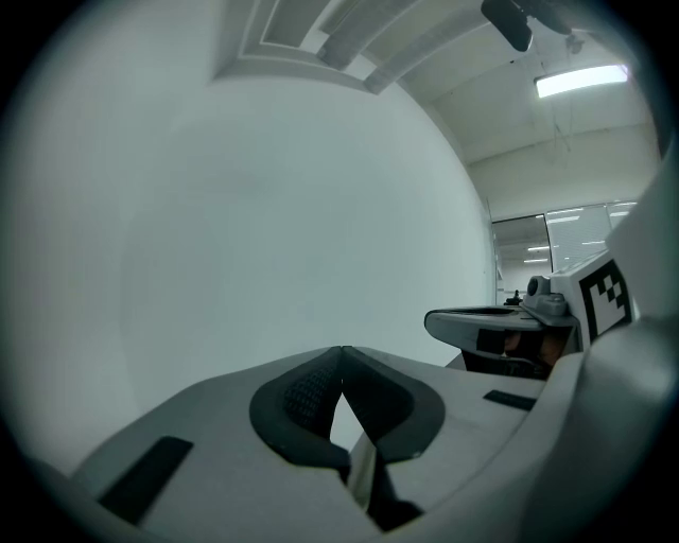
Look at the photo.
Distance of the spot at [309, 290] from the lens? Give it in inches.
13.1 in.
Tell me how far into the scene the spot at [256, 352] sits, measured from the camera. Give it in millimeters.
263 mm.
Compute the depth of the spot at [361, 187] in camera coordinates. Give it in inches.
17.1 in.
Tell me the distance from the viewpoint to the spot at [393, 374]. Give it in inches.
2.5 in.
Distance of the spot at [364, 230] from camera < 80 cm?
Yep.
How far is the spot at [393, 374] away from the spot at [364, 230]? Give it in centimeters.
40.0 cm.
